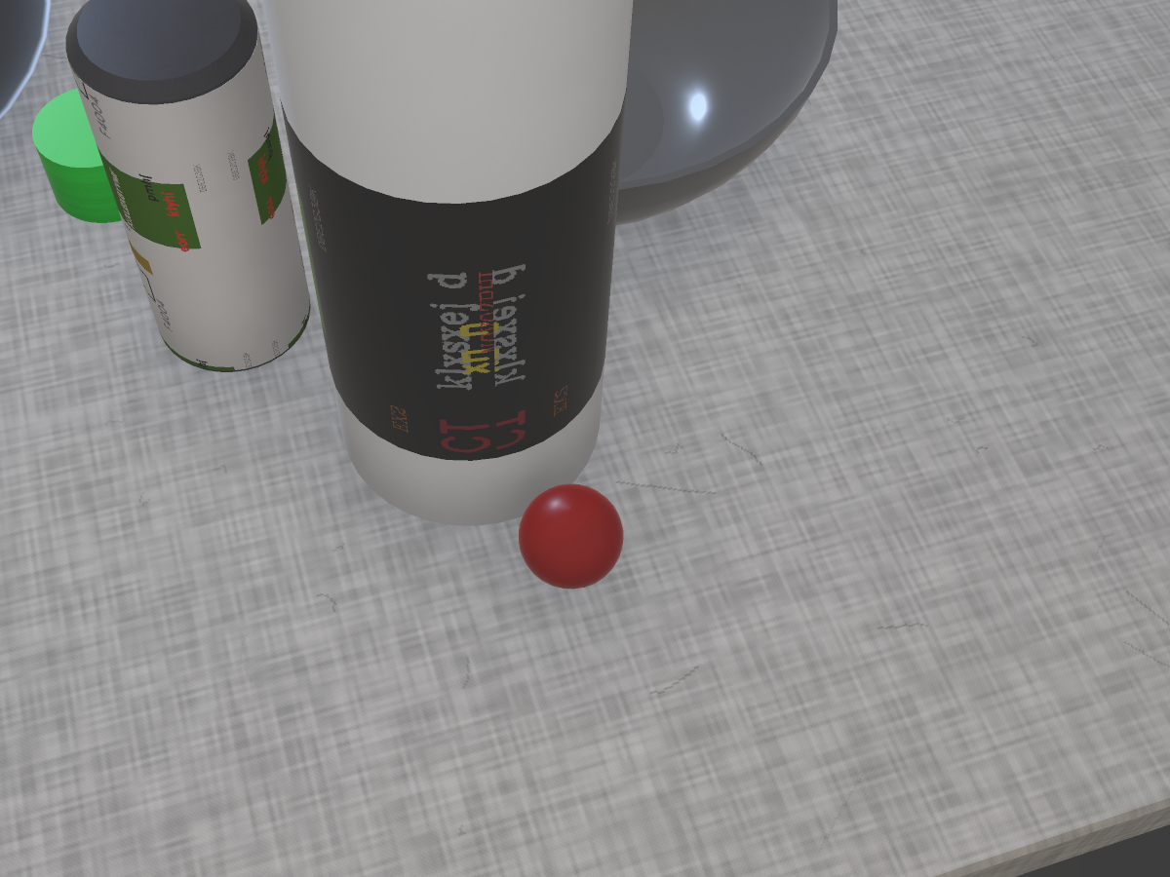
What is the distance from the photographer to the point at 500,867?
425 mm

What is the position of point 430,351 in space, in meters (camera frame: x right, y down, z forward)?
(-0.042, -0.024, 0.407)

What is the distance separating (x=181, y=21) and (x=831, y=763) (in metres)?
0.285

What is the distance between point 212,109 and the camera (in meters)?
0.414

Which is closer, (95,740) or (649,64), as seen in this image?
(95,740)

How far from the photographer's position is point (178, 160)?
0.425 metres

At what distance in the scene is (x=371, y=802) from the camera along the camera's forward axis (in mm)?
435

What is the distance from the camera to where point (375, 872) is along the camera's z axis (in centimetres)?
42.3

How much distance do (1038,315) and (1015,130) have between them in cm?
9.3

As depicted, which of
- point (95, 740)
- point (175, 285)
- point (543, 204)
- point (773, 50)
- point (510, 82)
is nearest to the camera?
point (510, 82)

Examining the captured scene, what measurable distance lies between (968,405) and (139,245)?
28.2cm

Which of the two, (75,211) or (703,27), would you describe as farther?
(703,27)

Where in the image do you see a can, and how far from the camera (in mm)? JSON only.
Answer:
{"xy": [196, 172], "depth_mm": 430}

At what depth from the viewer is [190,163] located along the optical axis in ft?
1.399

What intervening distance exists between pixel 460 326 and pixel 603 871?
6.32 inches

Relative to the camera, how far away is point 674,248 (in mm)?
553

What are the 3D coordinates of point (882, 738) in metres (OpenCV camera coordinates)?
(0.090, 0.091, 0.451)

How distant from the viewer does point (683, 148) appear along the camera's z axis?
1.877ft
